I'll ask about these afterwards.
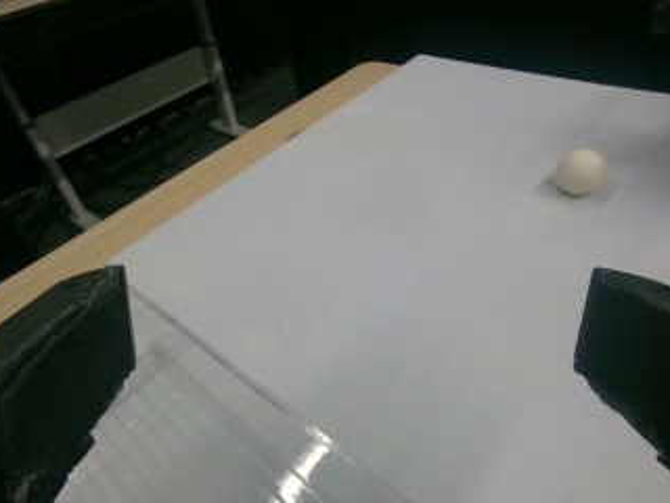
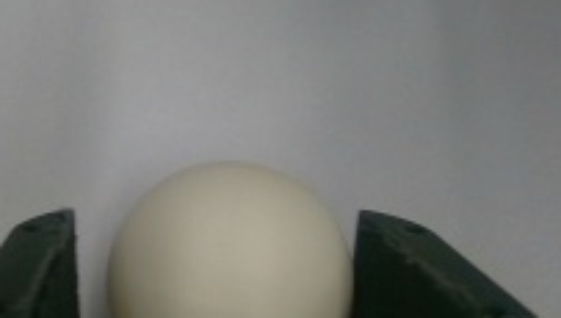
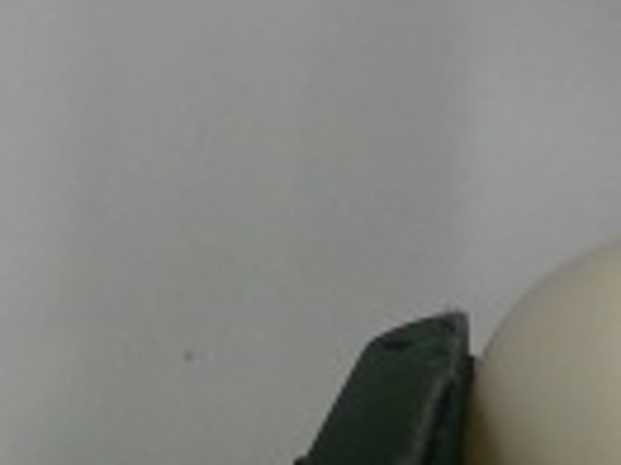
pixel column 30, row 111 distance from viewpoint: 18.9 cm
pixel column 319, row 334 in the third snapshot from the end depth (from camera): 33.6 cm
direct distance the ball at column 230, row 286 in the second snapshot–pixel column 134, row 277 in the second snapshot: 1.3 cm
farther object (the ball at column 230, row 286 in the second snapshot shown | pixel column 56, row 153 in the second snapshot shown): Pixel column 56, row 153 in the second snapshot shown
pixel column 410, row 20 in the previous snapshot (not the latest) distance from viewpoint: 15.2 cm
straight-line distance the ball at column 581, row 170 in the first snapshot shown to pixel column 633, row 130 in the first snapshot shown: 14.8 cm
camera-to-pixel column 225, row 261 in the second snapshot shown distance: 8.2 cm
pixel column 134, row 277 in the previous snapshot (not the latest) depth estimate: 7.6 cm
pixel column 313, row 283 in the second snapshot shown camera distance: 8.6 cm
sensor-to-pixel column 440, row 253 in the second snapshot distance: 8.4 cm
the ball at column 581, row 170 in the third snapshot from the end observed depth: 39.4 cm
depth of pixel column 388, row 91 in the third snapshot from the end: 61.4 cm
